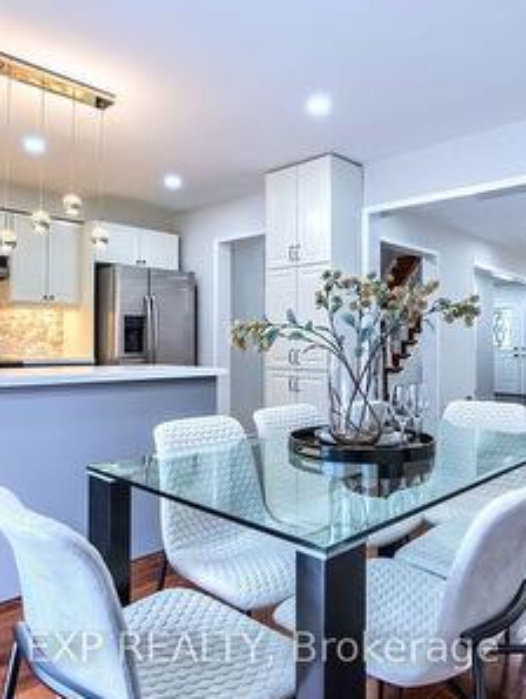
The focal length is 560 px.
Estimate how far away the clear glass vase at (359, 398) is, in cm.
198.9
